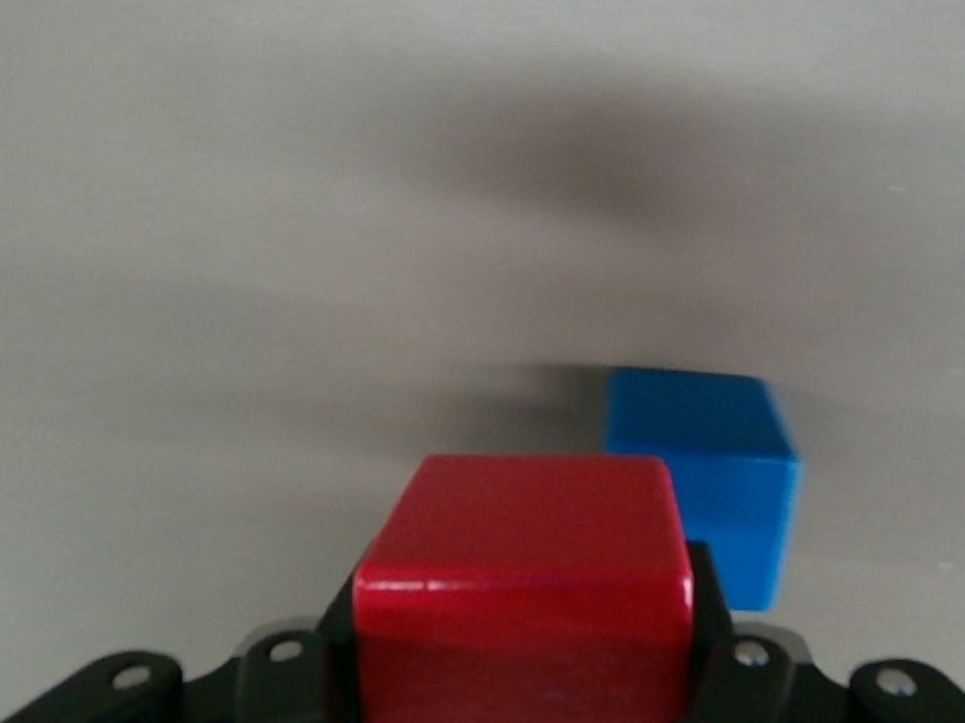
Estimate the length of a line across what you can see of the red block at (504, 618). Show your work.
Actual size ≈ 5.1 cm
Edge pixels: (355, 618), (691, 618)
Apparent size = 691 - 355 = 336 px
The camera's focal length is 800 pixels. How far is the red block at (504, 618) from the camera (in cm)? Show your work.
Distance = focal length · actual size / apparent size = 800 · 5.1 / 336 = 12.1 cm
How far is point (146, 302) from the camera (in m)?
0.243
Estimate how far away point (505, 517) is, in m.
0.138
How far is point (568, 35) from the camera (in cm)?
21.5
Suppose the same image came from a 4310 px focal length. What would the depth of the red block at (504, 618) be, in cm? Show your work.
Distance = focal length · actual size / apparent size = 4310 · 5.1 / 336 = 65.4 cm
